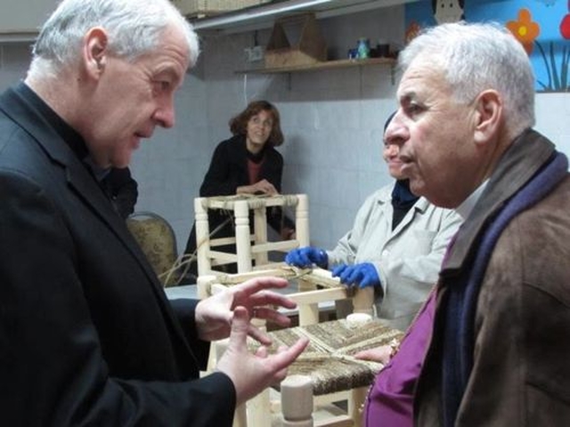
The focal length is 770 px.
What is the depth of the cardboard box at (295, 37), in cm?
418.8
